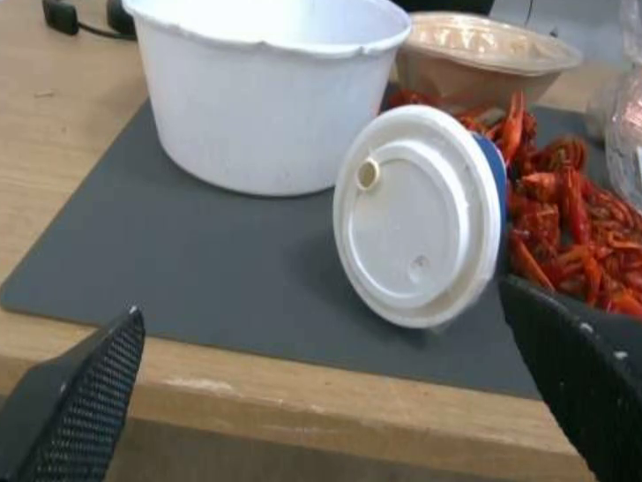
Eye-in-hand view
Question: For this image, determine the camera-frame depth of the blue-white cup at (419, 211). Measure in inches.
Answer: around 8.4 in

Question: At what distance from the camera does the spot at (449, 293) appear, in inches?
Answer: around 8.6 in

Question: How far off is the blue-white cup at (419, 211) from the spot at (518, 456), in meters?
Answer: around 0.097 m

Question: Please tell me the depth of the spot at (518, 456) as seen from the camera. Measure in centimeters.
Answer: around 20.5 cm

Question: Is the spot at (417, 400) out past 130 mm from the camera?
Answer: yep

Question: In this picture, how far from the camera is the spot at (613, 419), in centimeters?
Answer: around 8.3 cm

